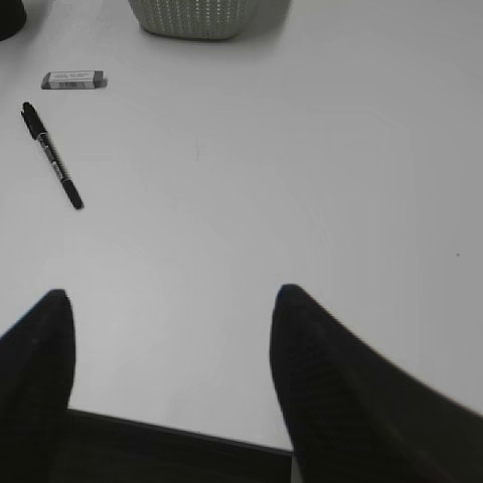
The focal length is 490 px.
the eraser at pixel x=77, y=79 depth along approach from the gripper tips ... 41cm
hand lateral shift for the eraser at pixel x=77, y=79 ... Left by 9cm
